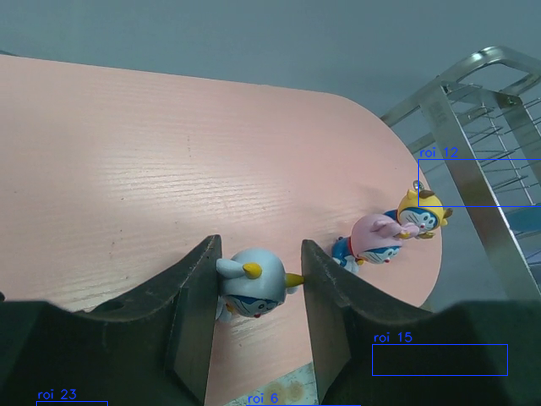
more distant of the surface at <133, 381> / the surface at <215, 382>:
the surface at <215, 382>
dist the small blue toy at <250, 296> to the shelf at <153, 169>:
86 millimetres
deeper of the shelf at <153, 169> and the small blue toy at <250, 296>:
the shelf
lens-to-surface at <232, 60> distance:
568 millimetres
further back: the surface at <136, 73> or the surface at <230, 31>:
the surface at <230, 31>
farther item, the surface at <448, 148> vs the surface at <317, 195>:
the surface at <448, 148>
